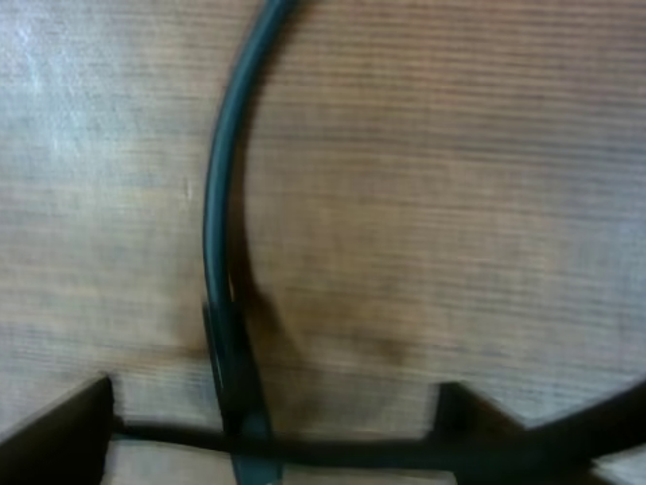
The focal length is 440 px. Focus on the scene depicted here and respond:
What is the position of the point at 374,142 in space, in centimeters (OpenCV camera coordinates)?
(1.1, -2.2, 9.9)

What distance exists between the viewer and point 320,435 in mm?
115

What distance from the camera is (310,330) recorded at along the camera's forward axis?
0.109 meters

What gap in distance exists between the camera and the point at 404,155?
0.099m

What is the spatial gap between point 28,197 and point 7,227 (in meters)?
0.010

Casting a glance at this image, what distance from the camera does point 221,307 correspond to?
10.4cm

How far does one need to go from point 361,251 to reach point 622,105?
6.2cm

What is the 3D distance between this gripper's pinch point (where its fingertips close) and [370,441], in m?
0.035

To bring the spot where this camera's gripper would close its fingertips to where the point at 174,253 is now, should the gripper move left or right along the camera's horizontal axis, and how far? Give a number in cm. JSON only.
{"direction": "left", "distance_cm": 2.7}

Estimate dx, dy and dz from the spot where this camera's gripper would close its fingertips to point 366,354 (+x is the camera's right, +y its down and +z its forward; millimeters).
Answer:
(20, -7, 16)

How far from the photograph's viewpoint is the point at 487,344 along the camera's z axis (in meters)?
0.109

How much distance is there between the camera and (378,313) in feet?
0.353

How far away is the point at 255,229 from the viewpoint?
104 millimetres

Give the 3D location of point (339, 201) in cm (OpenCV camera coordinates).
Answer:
(0.4, -0.9, 10.2)

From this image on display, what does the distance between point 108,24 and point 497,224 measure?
9.9 centimetres

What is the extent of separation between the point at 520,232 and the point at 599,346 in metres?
0.034

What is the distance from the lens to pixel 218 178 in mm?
99

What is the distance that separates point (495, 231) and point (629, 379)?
0.049 meters

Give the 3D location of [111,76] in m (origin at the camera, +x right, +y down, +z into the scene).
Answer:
(-0.049, -0.038, 0.096)

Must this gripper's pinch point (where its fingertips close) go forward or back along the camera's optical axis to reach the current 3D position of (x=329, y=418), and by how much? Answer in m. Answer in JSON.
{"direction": "forward", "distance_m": 0.020}

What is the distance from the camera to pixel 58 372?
0.113 meters
